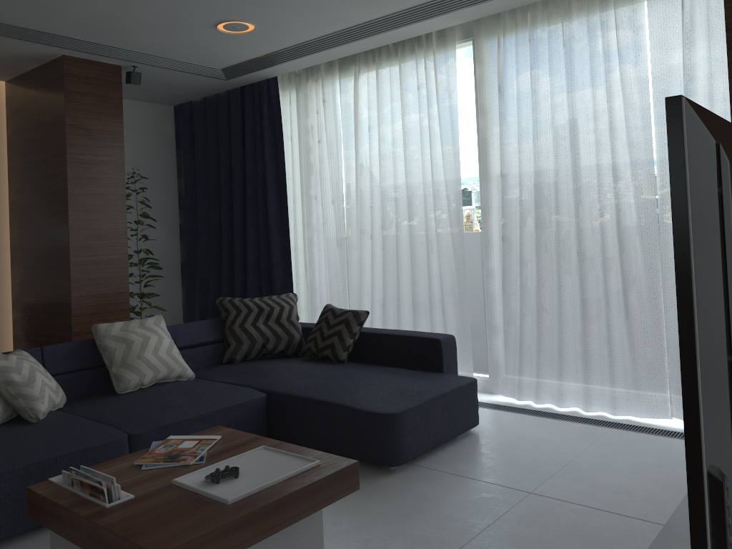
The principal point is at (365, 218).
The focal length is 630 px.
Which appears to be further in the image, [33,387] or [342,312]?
[342,312]

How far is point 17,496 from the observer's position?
2.47 metres

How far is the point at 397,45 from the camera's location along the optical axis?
4.81 m

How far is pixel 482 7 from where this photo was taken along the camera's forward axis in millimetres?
4015

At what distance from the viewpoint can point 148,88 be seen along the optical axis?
573cm

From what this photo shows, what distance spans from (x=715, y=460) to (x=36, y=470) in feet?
8.51

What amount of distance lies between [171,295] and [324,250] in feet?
6.53

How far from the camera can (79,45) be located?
14.4ft

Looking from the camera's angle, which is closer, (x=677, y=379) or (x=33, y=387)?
(x=33, y=387)

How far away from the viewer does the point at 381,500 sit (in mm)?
2711

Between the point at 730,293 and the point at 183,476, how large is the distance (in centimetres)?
191

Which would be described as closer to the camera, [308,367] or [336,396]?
[336,396]

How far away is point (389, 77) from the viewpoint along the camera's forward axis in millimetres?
4877

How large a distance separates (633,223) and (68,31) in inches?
147

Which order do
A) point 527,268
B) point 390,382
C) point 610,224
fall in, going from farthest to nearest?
point 527,268 → point 610,224 → point 390,382

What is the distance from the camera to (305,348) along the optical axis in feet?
13.9

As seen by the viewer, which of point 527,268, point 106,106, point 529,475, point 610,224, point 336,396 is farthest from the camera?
point 106,106

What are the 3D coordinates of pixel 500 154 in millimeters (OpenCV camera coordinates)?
(879, -414, 4121)

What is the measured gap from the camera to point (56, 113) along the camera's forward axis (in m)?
4.68

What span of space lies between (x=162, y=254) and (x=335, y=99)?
8.21 feet

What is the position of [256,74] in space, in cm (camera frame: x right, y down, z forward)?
(-94, -123, 540)

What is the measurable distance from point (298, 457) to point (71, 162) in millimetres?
3257

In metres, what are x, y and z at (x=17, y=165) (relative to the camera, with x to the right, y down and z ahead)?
(-2.83, -0.43, 5.12)
